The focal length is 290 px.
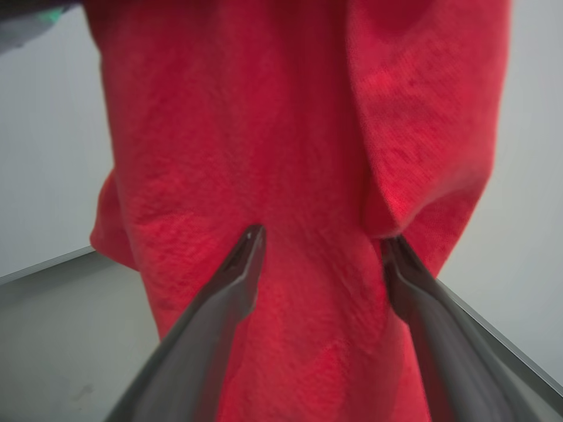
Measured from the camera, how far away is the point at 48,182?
0.47 m

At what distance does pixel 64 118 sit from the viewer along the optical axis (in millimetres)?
424

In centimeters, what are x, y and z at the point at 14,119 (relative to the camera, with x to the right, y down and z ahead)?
(-34.2, -11.7, 38.9)

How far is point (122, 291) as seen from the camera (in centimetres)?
59.8

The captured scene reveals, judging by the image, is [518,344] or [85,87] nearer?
[85,87]

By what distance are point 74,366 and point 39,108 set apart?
399 mm

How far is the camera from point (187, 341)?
0.07m

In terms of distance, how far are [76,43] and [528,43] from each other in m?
0.61

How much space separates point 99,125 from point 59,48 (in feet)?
0.37

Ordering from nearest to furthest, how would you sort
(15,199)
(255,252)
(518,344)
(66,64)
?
(255,252) → (66,64) → (15,199) → (518,344)

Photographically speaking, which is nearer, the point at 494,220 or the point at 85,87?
the point at 85,87

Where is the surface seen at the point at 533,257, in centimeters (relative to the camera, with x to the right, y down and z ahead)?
(43.0, 8.0, 43.9)

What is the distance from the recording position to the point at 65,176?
0.48 metres

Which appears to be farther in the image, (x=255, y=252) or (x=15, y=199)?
(x=15, y=199)

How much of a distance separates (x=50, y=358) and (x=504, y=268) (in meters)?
0.80

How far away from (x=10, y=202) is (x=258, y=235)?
20.55 inches

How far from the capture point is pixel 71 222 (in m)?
0.53

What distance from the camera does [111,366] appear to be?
49.7 cm

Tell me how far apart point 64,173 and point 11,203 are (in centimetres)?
8.2

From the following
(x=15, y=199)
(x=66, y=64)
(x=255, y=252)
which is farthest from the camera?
(x=15, y=199)

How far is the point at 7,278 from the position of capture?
1.717ft

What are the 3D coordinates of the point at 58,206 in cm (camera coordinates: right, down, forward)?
(-36.4, -0.8, 49.9)

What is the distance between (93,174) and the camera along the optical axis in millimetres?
501
